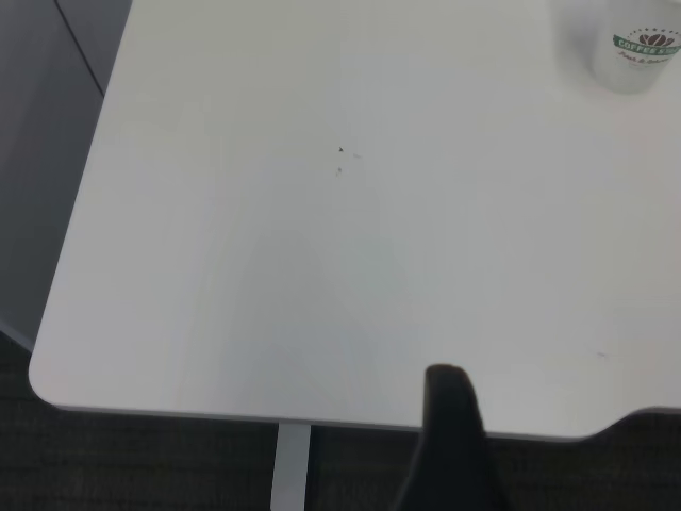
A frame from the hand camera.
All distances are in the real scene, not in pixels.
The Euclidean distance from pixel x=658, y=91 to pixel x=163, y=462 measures 106.5 cm.
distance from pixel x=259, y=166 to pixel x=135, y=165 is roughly 10.6 cm
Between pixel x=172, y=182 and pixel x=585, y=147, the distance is 35.5 cm.
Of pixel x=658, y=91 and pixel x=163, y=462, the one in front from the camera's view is pixel x=658, y=91.
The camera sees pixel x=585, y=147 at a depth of 56.6 cm.
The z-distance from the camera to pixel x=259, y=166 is 56.3 cm.
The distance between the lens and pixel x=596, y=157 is 56.1 cm.
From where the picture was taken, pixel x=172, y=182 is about 55.7 cm away.
